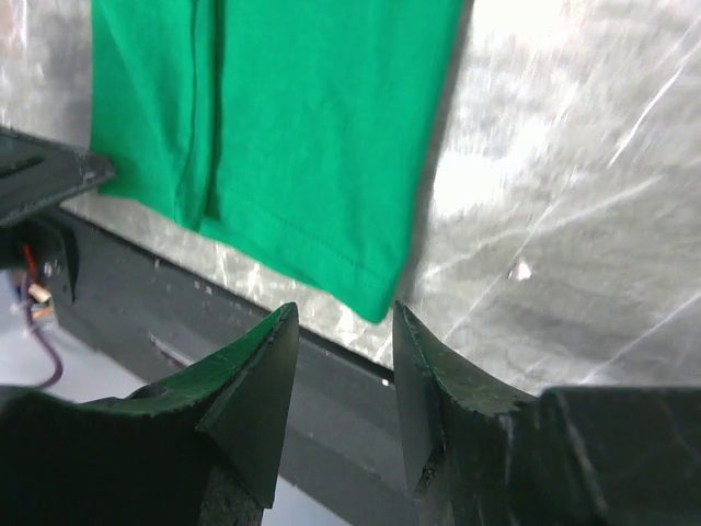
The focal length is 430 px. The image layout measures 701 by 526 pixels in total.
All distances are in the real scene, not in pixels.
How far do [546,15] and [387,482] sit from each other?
23.3cm

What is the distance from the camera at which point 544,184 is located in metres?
0.15

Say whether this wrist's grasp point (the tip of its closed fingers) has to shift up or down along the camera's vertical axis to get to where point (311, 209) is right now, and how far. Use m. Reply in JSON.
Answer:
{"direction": "up", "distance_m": 0.043}

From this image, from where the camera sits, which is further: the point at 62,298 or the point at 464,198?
the point at 62,298

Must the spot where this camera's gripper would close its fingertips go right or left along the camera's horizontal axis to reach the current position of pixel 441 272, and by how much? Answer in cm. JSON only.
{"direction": "right", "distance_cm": 4.1}

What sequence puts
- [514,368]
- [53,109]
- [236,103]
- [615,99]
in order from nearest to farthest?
[615,99] → [514,368] → [236,103] → [53,109]

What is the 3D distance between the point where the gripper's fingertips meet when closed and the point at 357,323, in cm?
7.3

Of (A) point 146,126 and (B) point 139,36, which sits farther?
(A) point 146,126

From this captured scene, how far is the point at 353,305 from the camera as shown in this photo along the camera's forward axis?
7.81 inches

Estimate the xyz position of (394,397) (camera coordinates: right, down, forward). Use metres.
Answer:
(0.018, 0.070, 0.221)

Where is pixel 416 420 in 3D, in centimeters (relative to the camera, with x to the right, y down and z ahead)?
(1.1, 3.2, 8.5)

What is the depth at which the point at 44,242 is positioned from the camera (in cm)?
36.5

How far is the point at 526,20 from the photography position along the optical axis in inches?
5.58

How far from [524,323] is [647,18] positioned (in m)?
0.11

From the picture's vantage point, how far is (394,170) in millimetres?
175

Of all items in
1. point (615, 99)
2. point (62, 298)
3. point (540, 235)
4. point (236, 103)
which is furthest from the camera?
point (62, 298)

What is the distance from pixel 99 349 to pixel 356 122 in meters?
0.34

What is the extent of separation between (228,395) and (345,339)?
0.16 metres

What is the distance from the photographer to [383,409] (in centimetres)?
22.7

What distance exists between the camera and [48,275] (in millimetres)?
382

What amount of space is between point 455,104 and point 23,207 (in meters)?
0.24

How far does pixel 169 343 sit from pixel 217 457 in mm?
279

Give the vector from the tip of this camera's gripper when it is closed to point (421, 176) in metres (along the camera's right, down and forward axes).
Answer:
(0.031, -0.053, 0.029)

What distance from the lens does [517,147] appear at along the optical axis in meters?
0.15

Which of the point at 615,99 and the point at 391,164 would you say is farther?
the point at 391,164

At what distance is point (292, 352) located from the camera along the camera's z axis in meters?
0.14

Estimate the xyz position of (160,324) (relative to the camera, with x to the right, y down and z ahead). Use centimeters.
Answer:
(-14.8, 4.8, 31.8)
